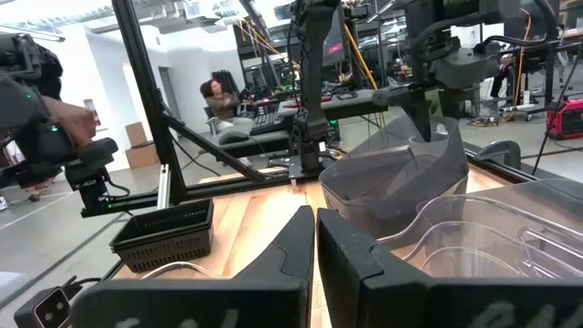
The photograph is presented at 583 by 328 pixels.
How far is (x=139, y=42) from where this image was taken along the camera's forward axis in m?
0.677

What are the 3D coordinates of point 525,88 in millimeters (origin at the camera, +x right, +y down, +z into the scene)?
(2781, -908, 3473)

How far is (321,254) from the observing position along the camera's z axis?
0.093 meters

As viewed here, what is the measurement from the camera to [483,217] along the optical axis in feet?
1.230

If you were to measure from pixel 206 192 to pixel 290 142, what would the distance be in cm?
26.0

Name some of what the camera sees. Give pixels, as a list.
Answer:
- person [219, 96]

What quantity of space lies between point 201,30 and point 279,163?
440.4 cm

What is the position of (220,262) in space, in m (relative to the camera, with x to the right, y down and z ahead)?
(-0.111, 0.155, 0.471)

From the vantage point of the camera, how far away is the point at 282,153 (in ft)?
3.474

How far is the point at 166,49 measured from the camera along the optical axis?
15.142 ft

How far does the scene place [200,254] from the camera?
1.628ft

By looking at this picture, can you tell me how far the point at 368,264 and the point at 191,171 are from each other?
893mm

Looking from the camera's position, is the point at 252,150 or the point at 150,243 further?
the point at 252,150

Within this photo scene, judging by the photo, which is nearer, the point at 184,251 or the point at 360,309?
the point at 360,309

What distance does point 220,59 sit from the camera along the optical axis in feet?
15.244

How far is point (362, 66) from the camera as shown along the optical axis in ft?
4.041

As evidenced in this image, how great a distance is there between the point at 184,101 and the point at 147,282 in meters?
5.216

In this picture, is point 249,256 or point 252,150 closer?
point 249,256
